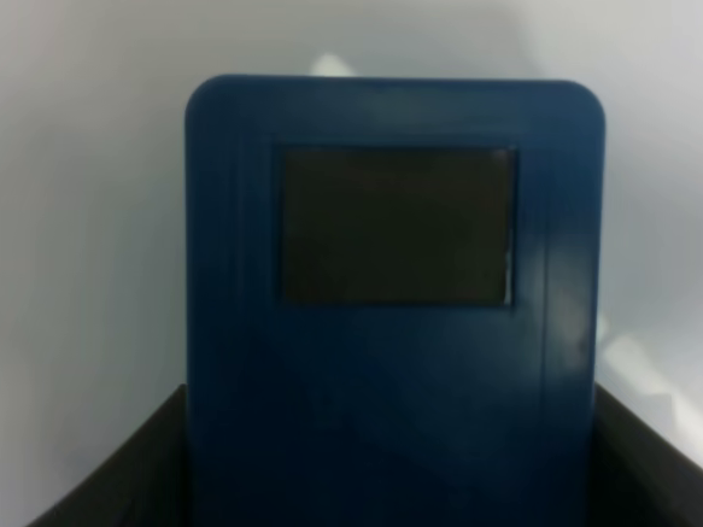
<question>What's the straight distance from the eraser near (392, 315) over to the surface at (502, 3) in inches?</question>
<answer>3.3</answer>
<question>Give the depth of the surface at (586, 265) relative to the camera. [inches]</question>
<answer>3.9</answer>
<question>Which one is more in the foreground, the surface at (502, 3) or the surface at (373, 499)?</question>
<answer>surface at (373, 499)</answer>
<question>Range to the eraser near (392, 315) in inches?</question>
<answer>3.8</answer>
